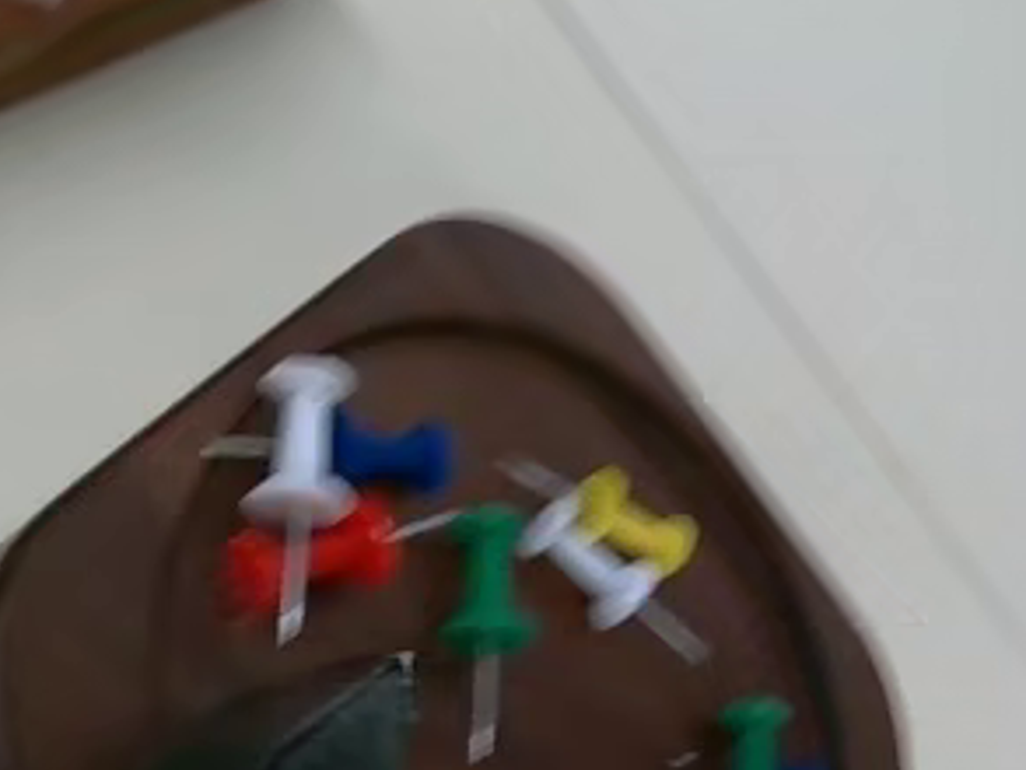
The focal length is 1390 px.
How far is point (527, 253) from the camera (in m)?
0.17
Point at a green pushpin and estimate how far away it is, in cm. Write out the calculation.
Location: (488, 624)
Opposite edges: (488, 505), (488, 754)
Size in pixels = 754 − 505 = 249 px
Physical size ≈ 2.6 cm
Distance from the camera = focal length × physical size / size in pixels = 1390 × 2.6 / 249 = 14.5 cm
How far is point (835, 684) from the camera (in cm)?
18.4
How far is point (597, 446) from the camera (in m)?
0.16
